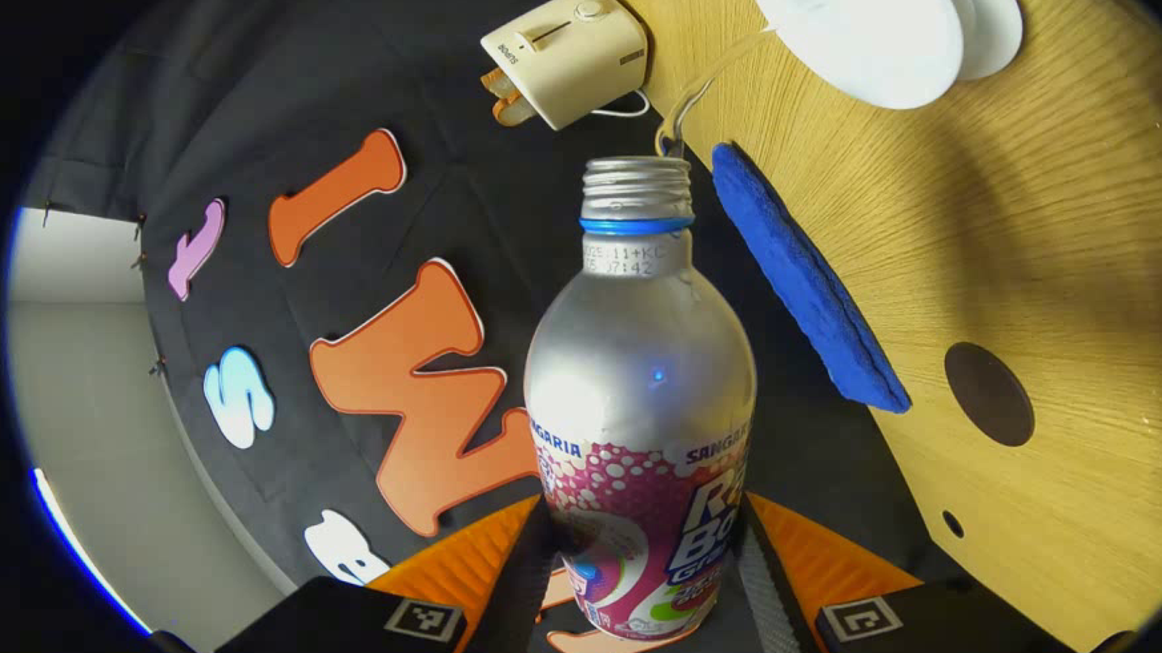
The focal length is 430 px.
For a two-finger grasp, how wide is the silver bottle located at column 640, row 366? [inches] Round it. roughly 2 in
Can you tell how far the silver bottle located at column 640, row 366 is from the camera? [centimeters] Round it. roughly 8 cm
